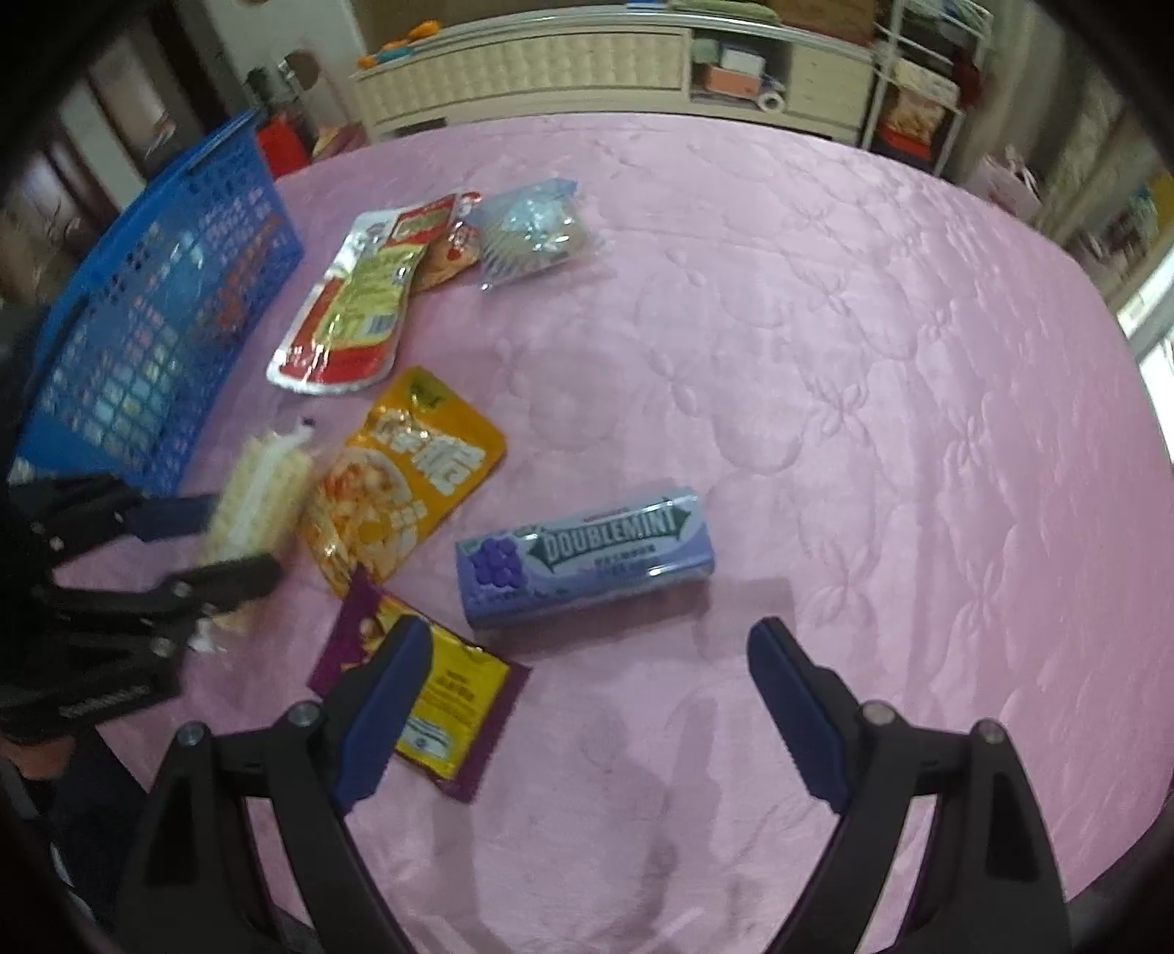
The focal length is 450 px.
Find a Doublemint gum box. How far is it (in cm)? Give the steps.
Location: (587, 551)
Edge pixels: (458, 586), (708, 527)
Size in pixels = √((708 - 458)² + (586 - 527)²) = 257 px
Actual size ≈ 7.5 cm
Distance = focal length · actual size / size in pixels = 450 · 7.5 / 257 = 13.1 cm
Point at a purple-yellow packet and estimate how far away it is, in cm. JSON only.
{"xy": [439, 704], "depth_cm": 12.2}
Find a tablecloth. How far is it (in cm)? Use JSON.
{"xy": [880, 366], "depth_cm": 16.5}
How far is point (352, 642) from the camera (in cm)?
13.3
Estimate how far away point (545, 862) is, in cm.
10.9
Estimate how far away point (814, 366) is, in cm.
16.6
